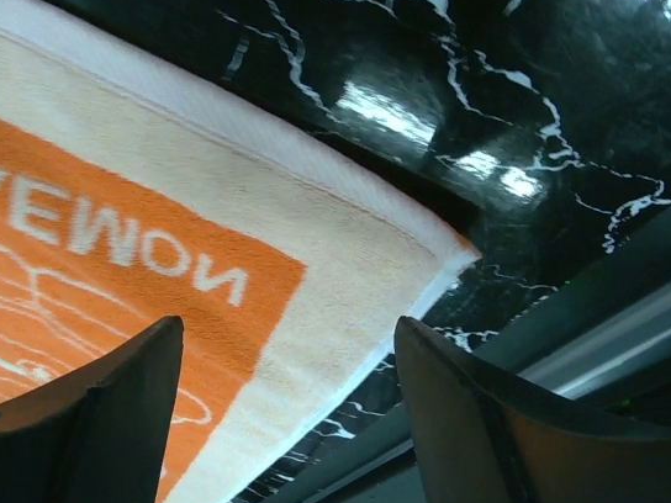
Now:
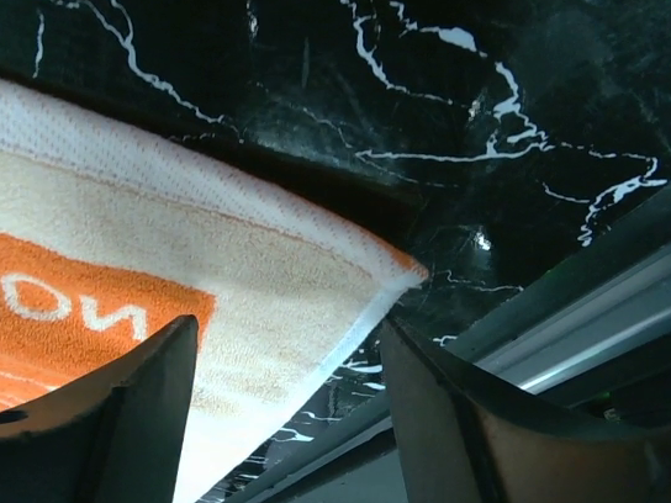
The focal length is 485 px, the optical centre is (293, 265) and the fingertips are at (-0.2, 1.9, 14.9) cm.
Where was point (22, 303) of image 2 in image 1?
[152, 257]
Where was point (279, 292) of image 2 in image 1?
[359, 267]
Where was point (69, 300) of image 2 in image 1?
[190, 258]
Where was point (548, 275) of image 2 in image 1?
[578, 281]
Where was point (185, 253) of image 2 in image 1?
[294, 224]
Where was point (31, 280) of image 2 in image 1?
[167, 237]
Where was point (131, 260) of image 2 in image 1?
[250, 227]
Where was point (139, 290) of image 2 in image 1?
[249, 254]
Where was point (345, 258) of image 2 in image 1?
[417, 240]
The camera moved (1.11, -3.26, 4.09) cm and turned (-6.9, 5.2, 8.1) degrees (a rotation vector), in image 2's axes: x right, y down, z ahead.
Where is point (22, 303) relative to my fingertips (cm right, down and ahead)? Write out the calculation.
Match in image 1: (152, 257)
Lens distortion: small
Corrected for the turn = (152, 257) rotated by (6.9, -5.2, -8.1) degrees = (98, 221)
Parallax in y = 221 - 303 = -82 px
Pixels from centre = 221 - 265 = -44 px
Depth = (focal length × move down - pixels from centre × move ahead) / parallax = (485 × (-3.26) - (-44) × 4.09) / (-82) = (-1581.1 - (-179.96)) / (-82) = -1401.14 / (-82) = 17.1 cm
Right of the camera ≈ -9.7 cm
Down from the camera ≈ 1.4 cm
From the fingertips = (right, down, depth) - fingertips = (-9.7, 1.4, 17.1) - (-0.2, 1.9, 14.9) = (-9.5, -0.5, 2.2) cm
Would the fingertips close on that exact spot? no
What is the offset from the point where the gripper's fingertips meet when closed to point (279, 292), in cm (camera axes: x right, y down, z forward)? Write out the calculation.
Match in image 1: (359, 267)
Lens distortion: small
Corrected for the turn = (359, 267) rotated by (6.9, -5.2, -8.1) degrees = (311, 202)
Parallax in y = 202 - 292 = -90 px
Pixels from centre = 202 - 265 = -63 px
Depth = (focal length × move down - pixels from centre × move ahead) / parallax = (485 × (-3.26) - (-63) × 4.09) / (-90) = (-1581.1 - (-257.67)) / (-90) = -1323.43 / (-90) = 14.7 cm
Right of the camera = (x - centre x) × depth / focal length = (279 - 293) × 14.7 / 485 = -0.4 cm
Down from the camera = (y - centre y) × depth / focal length = (292 - 265) × 14.7 / 485 = 0.8 cm
From the fingertips = (right, down, depth) - fingertips = (-0.4, 0.8, 14.7) - (-0.2, 1.9, 14.9) = (-0.2, -1.1, -0.2) cm
Would the fingertips close on that exact spot? maybe
